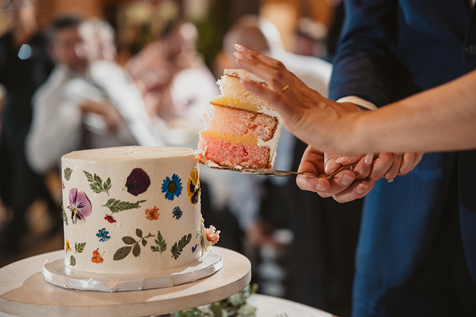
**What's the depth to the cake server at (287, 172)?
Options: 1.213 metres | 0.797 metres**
0.797 metres

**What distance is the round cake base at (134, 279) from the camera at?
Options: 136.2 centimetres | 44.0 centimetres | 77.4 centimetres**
77.4 centimetres

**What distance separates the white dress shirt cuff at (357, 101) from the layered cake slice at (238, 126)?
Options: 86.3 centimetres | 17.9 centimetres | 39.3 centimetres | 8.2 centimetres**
17.9 centimetres

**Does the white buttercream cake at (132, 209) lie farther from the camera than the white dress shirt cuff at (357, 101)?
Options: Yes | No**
No

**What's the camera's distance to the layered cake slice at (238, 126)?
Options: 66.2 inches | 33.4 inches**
33.4 inches

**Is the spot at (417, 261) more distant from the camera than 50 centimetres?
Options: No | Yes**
Yes

